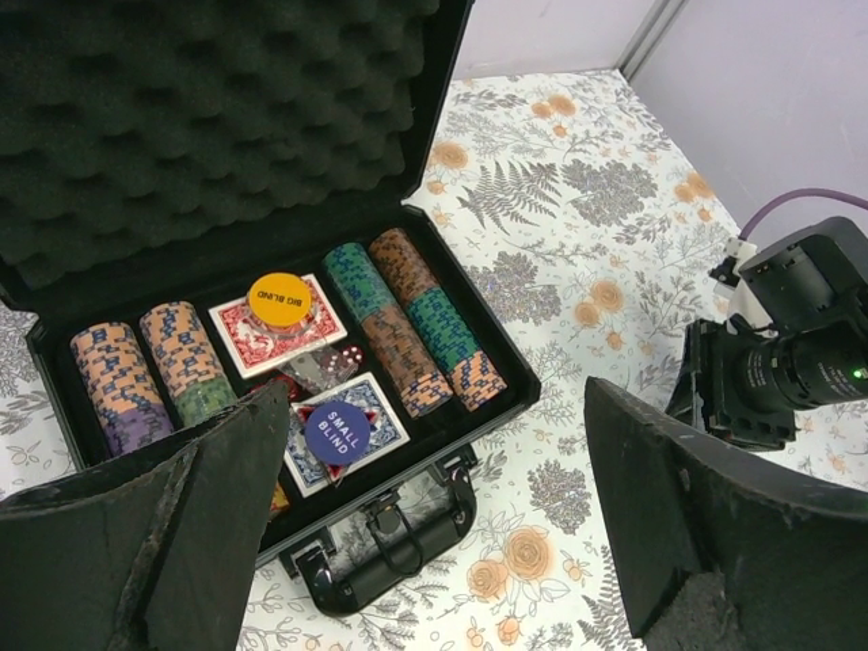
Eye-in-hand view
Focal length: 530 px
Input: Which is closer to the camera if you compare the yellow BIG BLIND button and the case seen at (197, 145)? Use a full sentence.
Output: From the camera's viewpoint, the closer of the yellow BIG BLIND button and the case seen at (197, 145) is the case.
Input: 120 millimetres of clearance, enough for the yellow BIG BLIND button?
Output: Yes.
